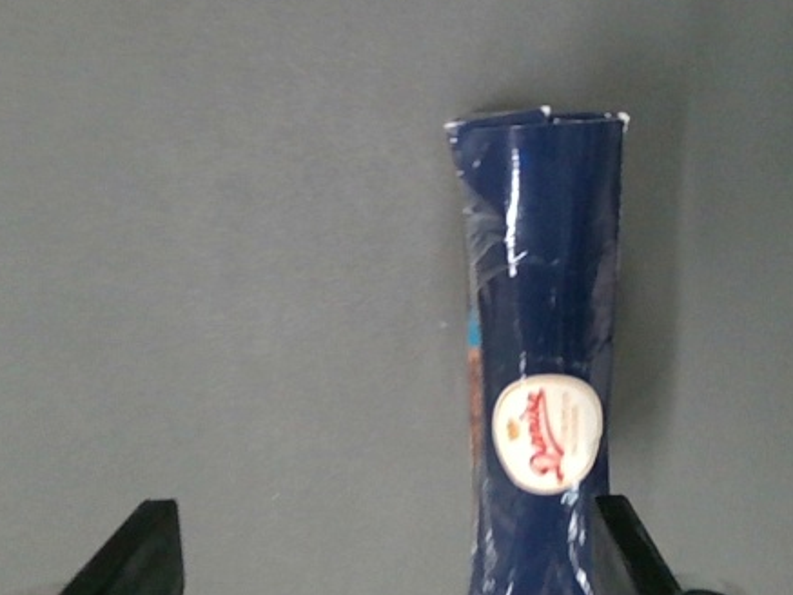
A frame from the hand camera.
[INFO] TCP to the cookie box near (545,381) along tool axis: 5.4 centimeters
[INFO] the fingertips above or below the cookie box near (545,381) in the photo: Below
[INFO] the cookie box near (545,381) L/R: Right
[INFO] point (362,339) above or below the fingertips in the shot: Above
